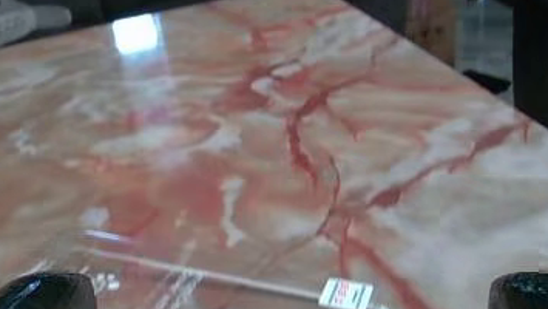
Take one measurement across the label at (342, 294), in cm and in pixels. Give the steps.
Physical size: about 2.1 cm
Opposite edges: (323, 291), (369, 299)
Size in the image = sqrt((369 - 323)^2 + (299 - 291)^2) = 47 px
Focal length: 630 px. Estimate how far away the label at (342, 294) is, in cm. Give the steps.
Depth = focal length * physical size / size in the image = 630 * 2.1 / 47 = 28.1 cm
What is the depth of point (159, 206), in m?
0.38
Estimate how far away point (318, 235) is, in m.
0.33
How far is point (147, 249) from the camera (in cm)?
33.9
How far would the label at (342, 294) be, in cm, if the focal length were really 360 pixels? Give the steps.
Depth = focal length * physical size / size in the image = 360 * 2.1 / 47 = 16.1 cm
